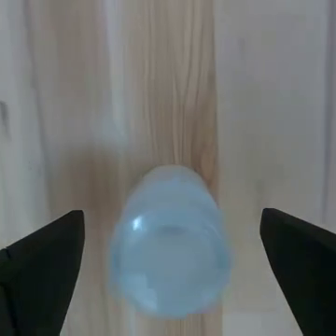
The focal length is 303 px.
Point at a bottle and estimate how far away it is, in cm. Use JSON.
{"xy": [169, 244], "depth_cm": 7.3}
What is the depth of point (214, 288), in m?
0.073
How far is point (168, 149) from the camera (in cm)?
13.0
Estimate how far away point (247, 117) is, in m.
0.125
